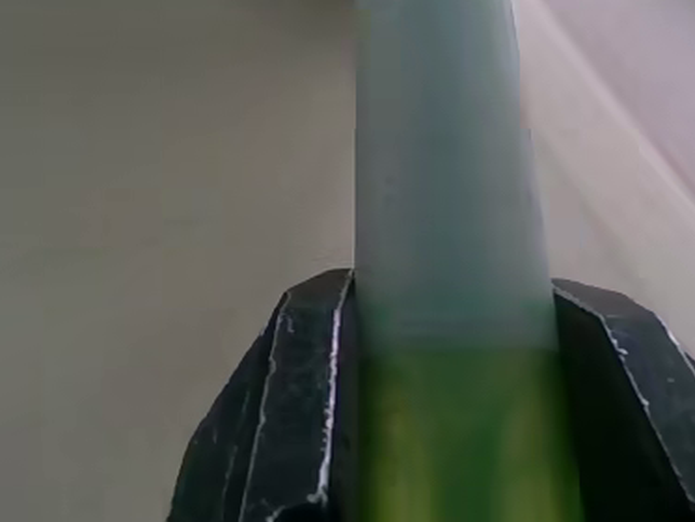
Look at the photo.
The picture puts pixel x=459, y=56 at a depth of 99mm.
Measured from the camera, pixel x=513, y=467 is 74mm away.
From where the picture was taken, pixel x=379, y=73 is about 99mm away.
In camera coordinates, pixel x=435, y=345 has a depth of 81mm.
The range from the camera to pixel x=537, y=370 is 80mm.
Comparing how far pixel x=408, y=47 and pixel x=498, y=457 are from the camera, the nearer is pixel x=498, y=457.
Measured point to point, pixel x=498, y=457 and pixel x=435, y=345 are 13mm apart.
